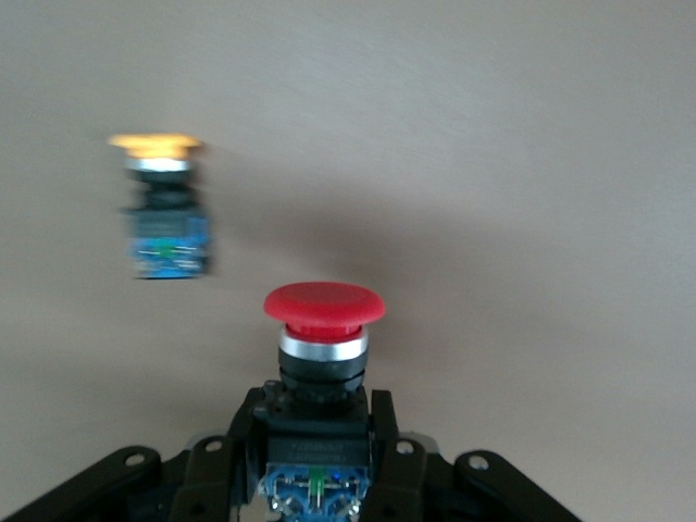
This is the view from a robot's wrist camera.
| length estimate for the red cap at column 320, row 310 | 4.0 cm. |
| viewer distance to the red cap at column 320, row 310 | 13.6 cm. |
